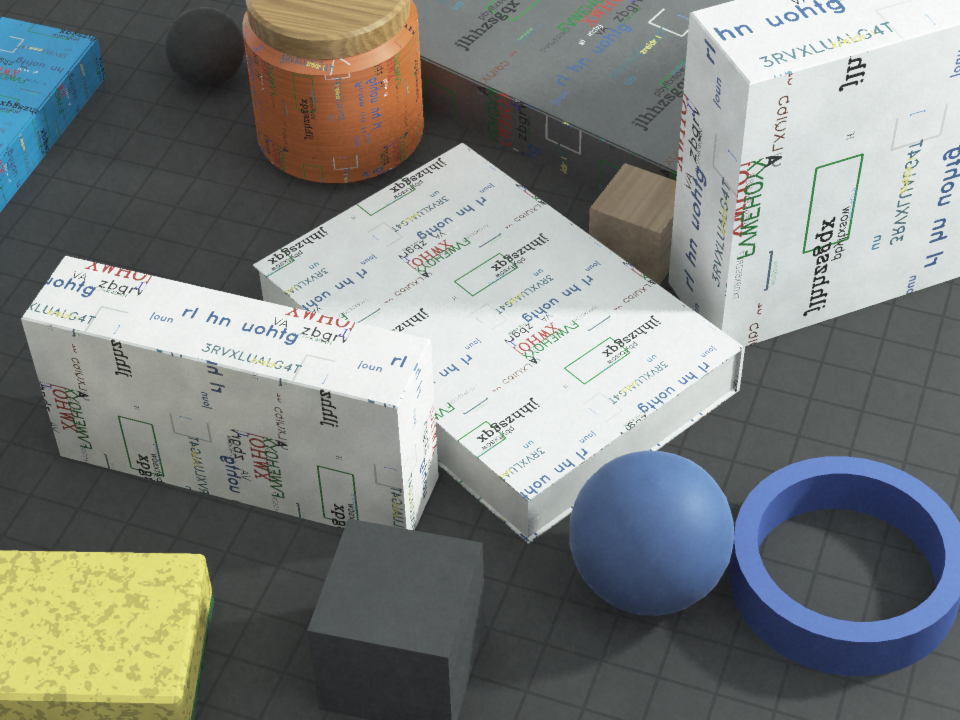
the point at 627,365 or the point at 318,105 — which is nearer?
the point at 627,365

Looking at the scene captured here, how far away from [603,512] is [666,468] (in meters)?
0.03

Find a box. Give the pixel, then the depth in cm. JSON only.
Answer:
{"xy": [236, 395], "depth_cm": 74.1}

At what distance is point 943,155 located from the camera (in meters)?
0.81

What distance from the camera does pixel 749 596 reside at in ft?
2.42

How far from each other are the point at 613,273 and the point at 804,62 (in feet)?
0.49

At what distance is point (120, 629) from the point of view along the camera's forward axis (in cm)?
71.4

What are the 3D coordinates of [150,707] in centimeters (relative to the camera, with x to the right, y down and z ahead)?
(-12.6, 13.3, 69.6)

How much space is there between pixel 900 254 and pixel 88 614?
15.92 inches

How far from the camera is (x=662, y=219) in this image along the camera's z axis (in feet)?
2.83

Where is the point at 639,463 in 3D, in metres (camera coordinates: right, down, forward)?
(0.063, 0.041, 0.724)

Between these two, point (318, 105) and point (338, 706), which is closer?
point (338, 706)

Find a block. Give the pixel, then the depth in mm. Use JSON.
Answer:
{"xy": [397, 624], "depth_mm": 685}

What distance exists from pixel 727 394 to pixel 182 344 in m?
0.25

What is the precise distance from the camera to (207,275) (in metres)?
0.90

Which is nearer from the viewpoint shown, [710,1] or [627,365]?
[627,365]

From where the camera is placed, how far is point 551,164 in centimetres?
94.4

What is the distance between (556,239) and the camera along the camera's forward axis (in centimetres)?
86.4

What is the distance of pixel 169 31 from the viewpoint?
974mm
